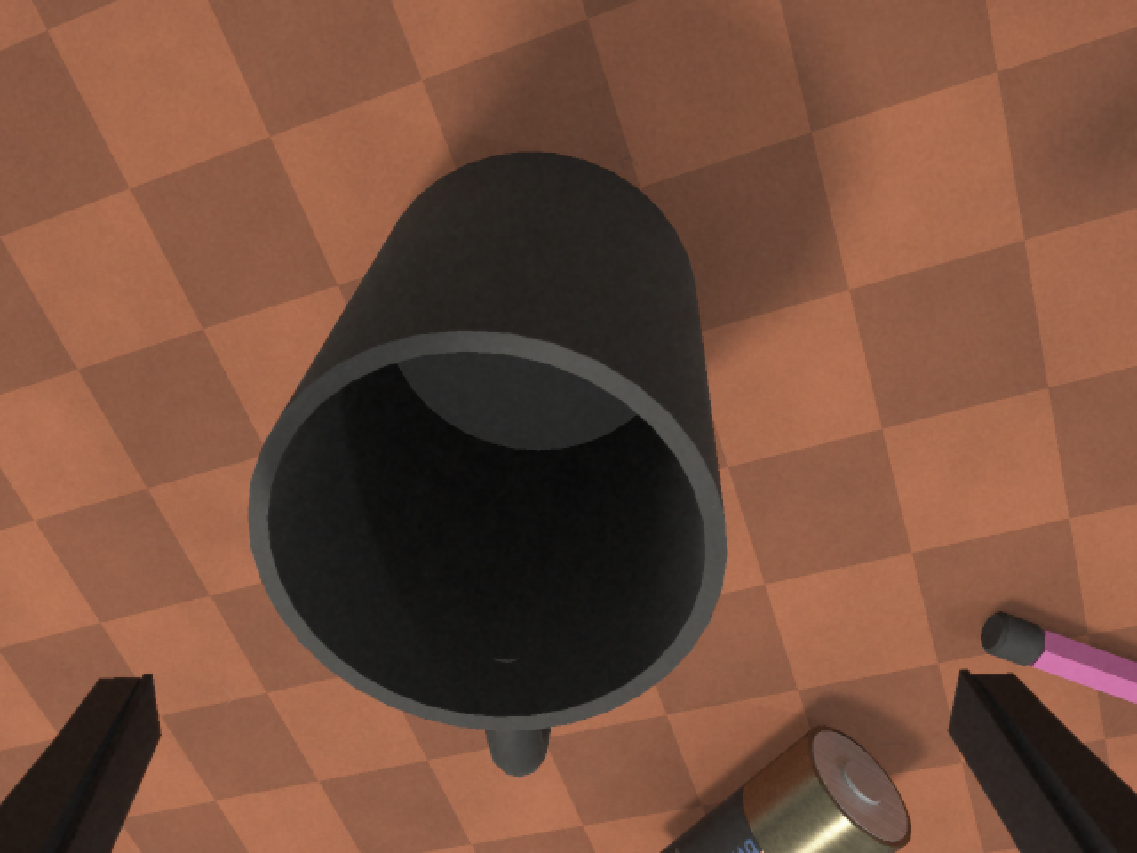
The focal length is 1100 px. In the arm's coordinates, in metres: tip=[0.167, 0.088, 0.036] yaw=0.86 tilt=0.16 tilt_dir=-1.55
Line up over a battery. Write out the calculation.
Battery: pixel (807, 805)
Spot straight below the gripper: (590, 327)
Offset right in the picture: about 0.056 m
Offset up in the picture: about -0.110 m
Picture right, in the arm's axes = (cos(yaw), sin(yaw)) = (cos(0.86), sin(0.86)) = (0.652, 0.758)
Picture up, in the arm's axes = (-sin(yaw), cos(yaw)) = (-0.758, 0.652)
Move = offset right * picture right + offset up * picture up = 0.056 * (0.652, 0.758) + (-0.110) * (-0.758, 0.652) = (0.120, -0.029) m
Goal = tip + move = (0.167, 0.088) + (0.120, -0.029) = (0.287, 0.059) m
Distance to move = sqrt(0.120^2 + (-0.029)^2) = 0.123 m
Already lined up (within 0.02 m)? 0.123 >= 0.02, so no
